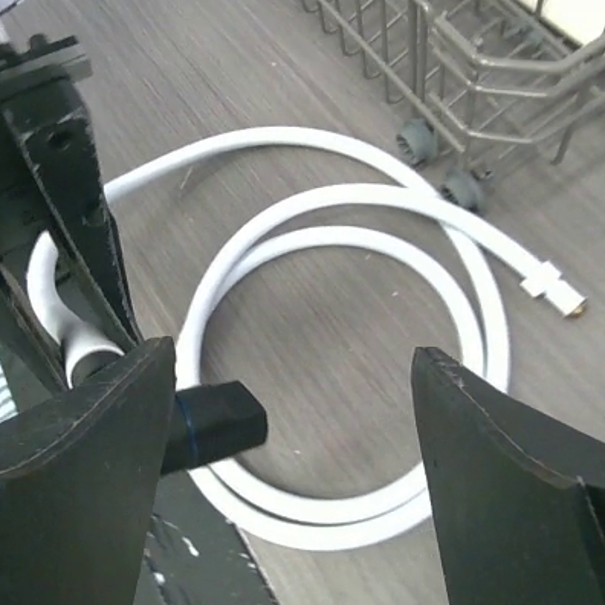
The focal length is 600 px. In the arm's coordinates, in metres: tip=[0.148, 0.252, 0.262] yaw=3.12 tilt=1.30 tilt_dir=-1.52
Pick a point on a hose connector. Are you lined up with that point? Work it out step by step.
Hose connector: pixel (546, 281)
Going straight down, the gripper lands at: (389, 474)
Error right in the picture ≈ 0.106 m
Error up in the picture ≈ 0.111 m
Picture right, in the arm's axes = (cos(yaw), sin(yaw)) = (cos(3.12), sin(3.12)) = (-1.000, 0.022)
Picture up, in the arm's axes = (-sin(yaw), cos(yaw)) = (-0.022, -1.000)
Move = error right * picture right + error up * picture up = 0.106 * (-1.000, 0.022) + 0.111 * (-0.022, -1.000) = (-0.108, -0.109) m
New position = tip + move = (0.148, 0.252) + (-0.108, -0.109) = (0.040, 0.143) m
Length of the move = sqrt((-0.108)^2 + (-0.109)^2) = 0.153 m
Lined up (within 0.02 m)? 0.153 >= 0.02, so no
